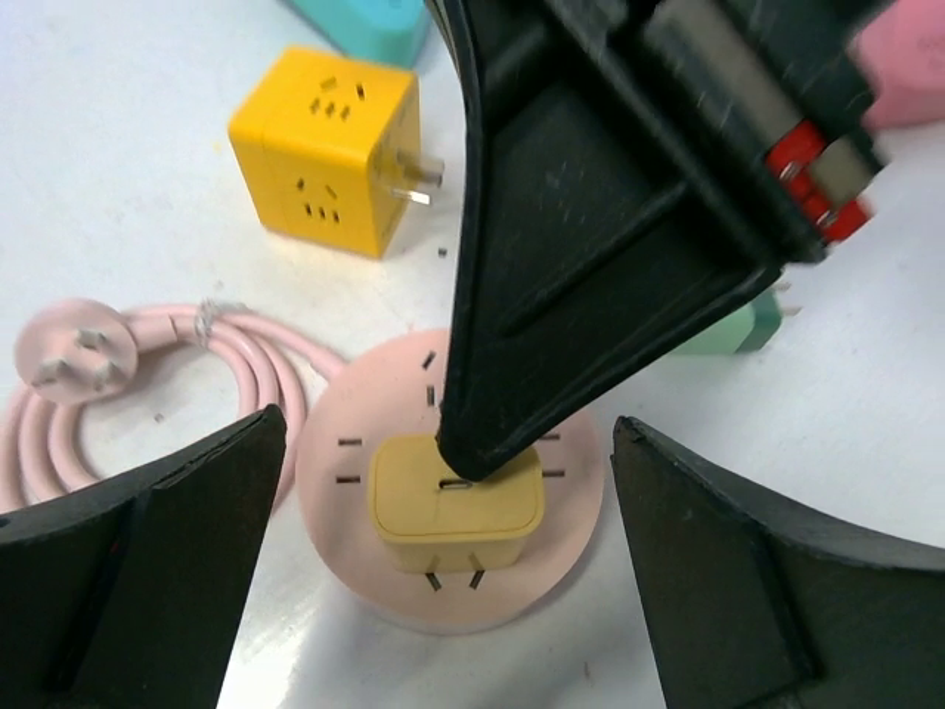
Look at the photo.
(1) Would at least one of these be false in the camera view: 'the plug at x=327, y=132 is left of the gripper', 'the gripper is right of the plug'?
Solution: no
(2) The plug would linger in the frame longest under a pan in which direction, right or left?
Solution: left
